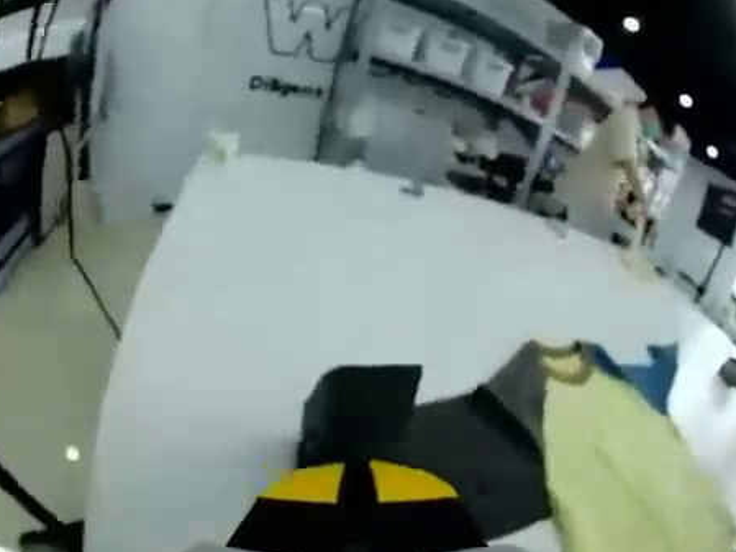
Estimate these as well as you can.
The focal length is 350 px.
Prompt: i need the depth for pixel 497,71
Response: It's about 198.3cm away.

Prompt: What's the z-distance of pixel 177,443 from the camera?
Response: 19.3cm, roughly.

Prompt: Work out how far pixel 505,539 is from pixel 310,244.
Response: 42.8cm

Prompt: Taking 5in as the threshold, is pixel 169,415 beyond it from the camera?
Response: yes

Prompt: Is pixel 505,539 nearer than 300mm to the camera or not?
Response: yes

